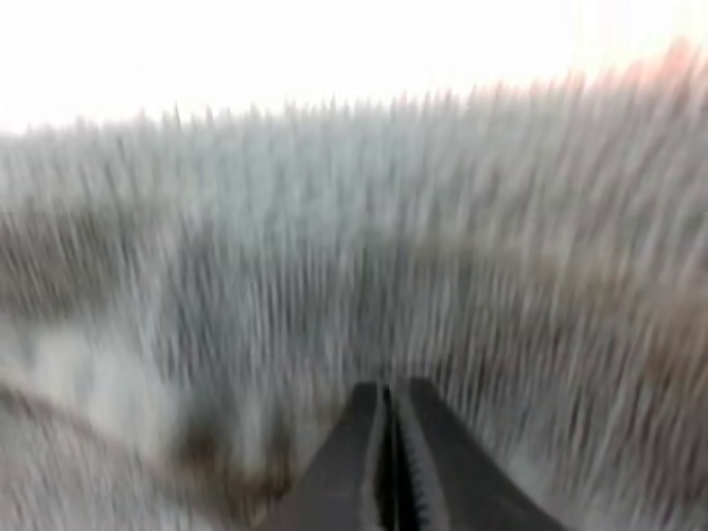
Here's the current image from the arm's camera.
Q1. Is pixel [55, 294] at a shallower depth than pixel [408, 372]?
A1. No

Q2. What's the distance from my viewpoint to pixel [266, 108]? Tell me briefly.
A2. 0.128 m.

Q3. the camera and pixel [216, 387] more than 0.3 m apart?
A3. No

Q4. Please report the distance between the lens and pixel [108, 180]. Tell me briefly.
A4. Estimated at 0.138 m.

